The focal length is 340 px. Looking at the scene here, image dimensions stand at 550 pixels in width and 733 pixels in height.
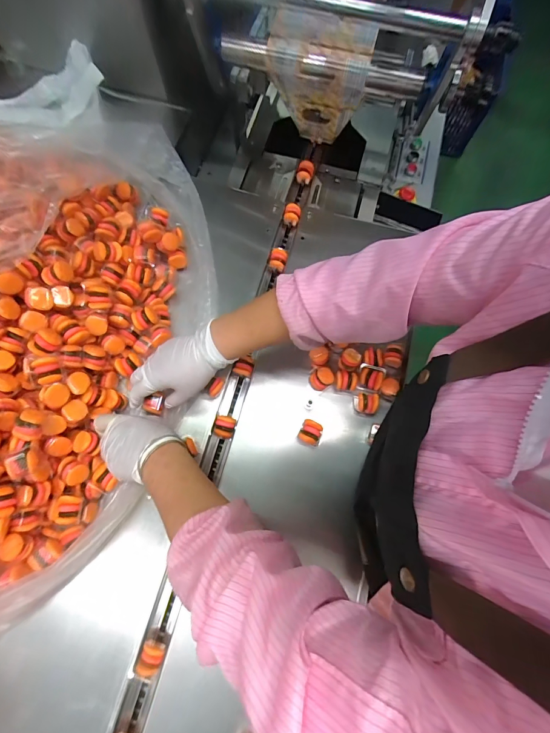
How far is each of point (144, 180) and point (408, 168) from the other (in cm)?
68.2

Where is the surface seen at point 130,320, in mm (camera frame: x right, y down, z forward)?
(-217, -70, 513)

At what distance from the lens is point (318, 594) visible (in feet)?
0.93

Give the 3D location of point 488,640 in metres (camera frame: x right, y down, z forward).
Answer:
(0.113, 0.144, 0.180)

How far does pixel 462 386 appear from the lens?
0.28 metres

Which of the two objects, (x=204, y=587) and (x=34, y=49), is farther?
(x=34, y=49)

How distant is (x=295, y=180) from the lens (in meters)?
0.67

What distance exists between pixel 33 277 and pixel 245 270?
3.273 ft

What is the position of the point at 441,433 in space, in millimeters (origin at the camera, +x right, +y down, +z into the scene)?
(139, 56, 284)

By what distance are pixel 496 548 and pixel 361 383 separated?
353mm

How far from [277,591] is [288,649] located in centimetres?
3.7

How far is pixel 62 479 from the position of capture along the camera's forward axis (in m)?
0.45

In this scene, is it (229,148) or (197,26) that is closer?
(197,26)

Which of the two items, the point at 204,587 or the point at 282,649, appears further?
the point at 204,587

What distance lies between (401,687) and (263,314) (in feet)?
1.12

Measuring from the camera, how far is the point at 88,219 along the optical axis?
53.0cm

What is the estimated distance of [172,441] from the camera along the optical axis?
41.5cm

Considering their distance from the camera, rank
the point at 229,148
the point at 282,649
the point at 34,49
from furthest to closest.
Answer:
the point at 229,148, the point at 34,49, the point at 282,649

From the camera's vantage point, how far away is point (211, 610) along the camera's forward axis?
0.895 ft

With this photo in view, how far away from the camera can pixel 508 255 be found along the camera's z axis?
267 millimetres

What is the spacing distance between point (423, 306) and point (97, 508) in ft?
1.57

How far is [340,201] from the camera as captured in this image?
0.66 m

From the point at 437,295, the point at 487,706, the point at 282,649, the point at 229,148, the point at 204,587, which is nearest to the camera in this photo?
the point at 487,706
